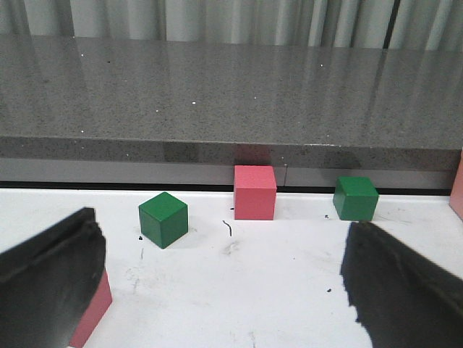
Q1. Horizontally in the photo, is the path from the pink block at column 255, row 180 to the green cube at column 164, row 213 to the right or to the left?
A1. left

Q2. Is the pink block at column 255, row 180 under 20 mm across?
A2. No

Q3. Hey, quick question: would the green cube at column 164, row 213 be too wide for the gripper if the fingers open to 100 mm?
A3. No

